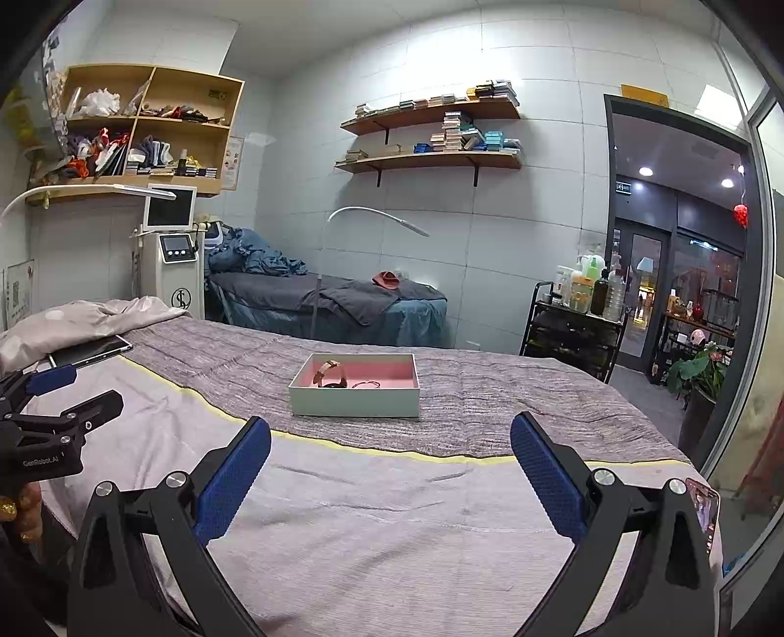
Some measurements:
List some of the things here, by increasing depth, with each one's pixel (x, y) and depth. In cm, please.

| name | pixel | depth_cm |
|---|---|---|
| clear plastic bottle | [613, 309] | 81.3 |
| black rolling cart | [590, 343] | 84.6 |
| wooden wall shelf | [486, 108] | 121.7 |
| wooden wall shelf | [477, 159] | 134.3 |

